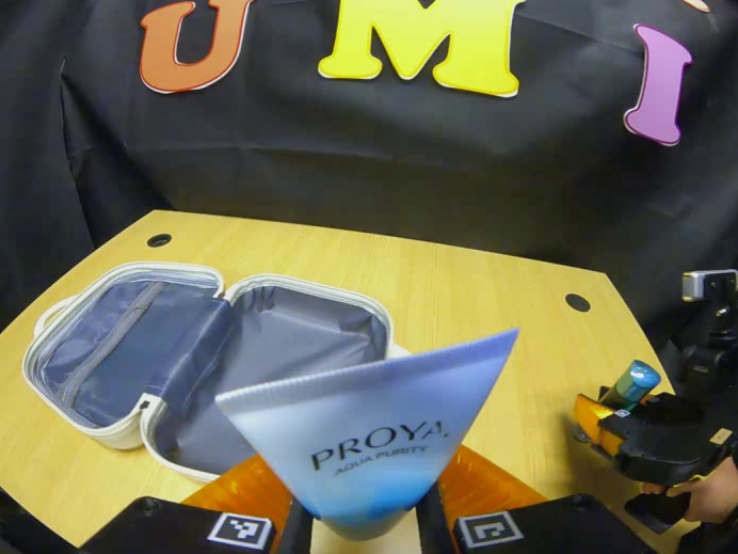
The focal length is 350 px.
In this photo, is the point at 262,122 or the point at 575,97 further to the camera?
the point at 262,122

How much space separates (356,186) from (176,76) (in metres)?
0.48

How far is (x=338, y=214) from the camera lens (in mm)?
646

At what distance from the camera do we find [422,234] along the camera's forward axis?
650mm

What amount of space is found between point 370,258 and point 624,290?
607 mm

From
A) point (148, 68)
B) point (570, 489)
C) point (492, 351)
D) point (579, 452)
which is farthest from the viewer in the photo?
point (148, 68)

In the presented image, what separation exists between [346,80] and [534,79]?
320 mm

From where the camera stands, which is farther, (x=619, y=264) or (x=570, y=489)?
(x=619, y=264)

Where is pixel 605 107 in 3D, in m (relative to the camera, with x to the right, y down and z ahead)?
(0.410, -0.343, 0.411)

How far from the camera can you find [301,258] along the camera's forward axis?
0.58 meters

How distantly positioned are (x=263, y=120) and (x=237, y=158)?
0.10 metres

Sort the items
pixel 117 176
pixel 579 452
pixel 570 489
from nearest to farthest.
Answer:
pixel 570 489 < pixel 579 452 < pixel 117 176

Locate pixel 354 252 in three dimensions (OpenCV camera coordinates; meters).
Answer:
(-0.026, -0.051, 0.614)

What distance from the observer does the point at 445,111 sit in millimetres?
493

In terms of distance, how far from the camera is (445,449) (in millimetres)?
76

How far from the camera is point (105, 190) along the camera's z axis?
0.65m

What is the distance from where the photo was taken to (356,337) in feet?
1.36

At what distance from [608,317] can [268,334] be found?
0.57 metres

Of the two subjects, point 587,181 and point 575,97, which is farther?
point 587,181

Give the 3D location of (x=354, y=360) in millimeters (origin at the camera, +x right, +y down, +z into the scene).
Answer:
(-17, 111, 387)

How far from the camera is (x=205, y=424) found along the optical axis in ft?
0.91

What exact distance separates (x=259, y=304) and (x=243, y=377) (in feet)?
0.40

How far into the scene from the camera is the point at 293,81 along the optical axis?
1.639ft
